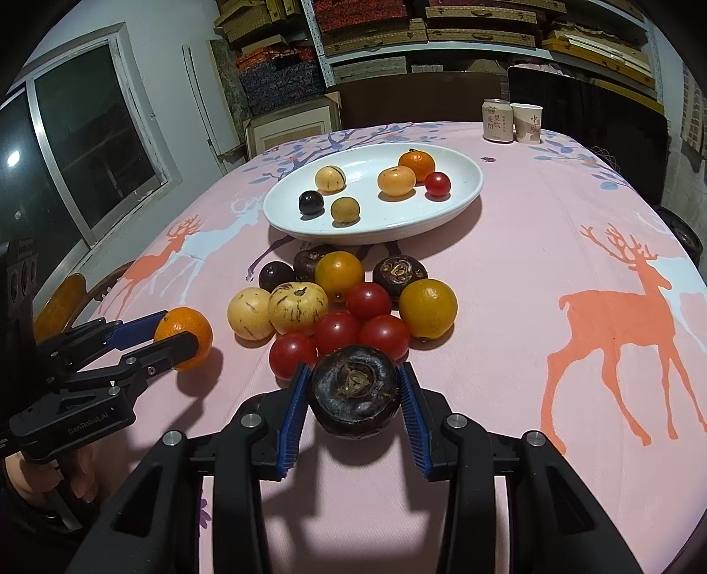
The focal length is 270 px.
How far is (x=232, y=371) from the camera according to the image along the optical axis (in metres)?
0.18

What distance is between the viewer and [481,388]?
5.50 inches

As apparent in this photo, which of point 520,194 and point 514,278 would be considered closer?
point 514,278

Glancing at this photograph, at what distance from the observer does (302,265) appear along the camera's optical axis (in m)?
0.22

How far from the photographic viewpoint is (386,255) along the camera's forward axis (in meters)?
0.24

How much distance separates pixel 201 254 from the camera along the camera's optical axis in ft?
1.05

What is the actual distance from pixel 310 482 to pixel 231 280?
0.22 metres

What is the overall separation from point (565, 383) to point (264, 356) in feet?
0.67

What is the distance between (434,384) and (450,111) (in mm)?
1382

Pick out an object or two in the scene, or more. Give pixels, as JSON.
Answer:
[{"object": "glossy white oval plate", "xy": [464, 198]}]

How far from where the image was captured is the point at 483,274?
0.655ft

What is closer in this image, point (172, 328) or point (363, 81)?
point (172, 328)

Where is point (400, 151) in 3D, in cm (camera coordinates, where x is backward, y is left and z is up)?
(-36.2, -6.8, 22.5)

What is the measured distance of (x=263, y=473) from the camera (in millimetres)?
63

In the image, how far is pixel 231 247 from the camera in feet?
1.04

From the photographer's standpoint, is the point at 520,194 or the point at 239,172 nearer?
the point at 520,194

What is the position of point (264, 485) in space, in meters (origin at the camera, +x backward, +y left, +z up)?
(-0.122, 0.051, -0.104)

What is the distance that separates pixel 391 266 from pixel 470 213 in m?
0.13
